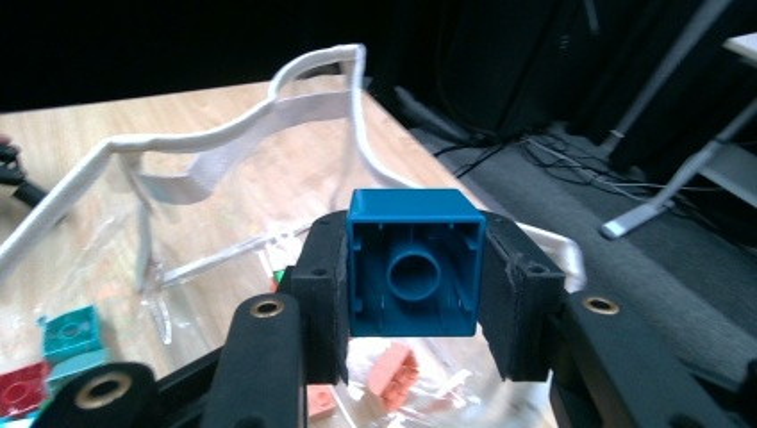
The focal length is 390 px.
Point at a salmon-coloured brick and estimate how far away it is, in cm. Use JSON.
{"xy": [393, 377], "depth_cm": 30.0}
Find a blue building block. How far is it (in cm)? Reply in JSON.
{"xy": [393, 236], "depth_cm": 9.4}
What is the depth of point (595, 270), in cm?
137.8
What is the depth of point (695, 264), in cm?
150.7
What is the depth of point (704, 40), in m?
1.481
